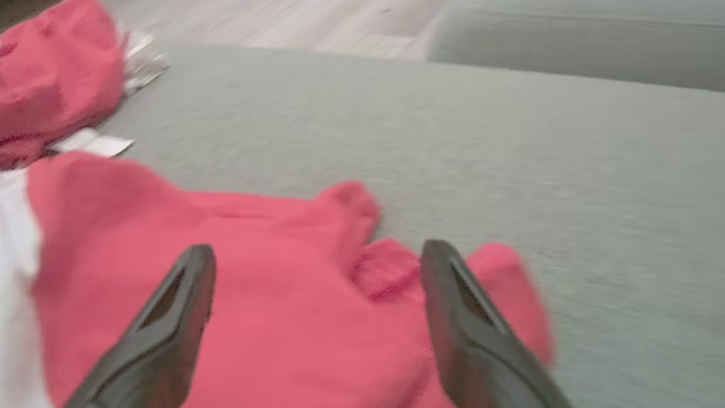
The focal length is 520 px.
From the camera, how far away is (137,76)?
0.387 metres

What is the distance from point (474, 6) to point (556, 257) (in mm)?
400

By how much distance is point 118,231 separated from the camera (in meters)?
0.167

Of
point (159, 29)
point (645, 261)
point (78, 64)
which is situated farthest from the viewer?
point (159, 29)

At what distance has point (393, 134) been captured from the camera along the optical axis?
287 millimetres

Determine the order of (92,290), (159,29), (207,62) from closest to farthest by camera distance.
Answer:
1. (92,290)
2. (207,62)
3. (159,29)

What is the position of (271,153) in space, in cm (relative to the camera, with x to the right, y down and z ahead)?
(-5.1, -2.8, 28.3)

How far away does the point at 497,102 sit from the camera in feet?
1.004

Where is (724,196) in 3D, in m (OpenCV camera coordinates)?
(0.148, -0.003, 0.223)

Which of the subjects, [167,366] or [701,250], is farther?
[701,250]

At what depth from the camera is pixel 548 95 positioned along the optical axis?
0.310m

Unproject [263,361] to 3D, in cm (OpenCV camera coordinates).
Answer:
(-2.4, 3.8, 12.2)

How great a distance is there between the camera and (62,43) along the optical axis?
34.7cm

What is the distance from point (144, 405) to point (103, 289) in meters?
0.088

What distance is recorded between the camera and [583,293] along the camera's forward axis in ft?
0.622

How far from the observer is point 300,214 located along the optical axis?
0.201 m

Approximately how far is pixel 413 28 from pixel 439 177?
1144 mm

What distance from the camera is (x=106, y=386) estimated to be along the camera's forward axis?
70 mm

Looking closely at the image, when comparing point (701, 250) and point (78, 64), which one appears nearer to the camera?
point (701, 250)

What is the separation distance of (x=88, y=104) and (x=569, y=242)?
297 millimetres

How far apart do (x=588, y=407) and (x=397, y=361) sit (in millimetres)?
73

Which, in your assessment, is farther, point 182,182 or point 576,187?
point 182,182

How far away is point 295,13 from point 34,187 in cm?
146.1
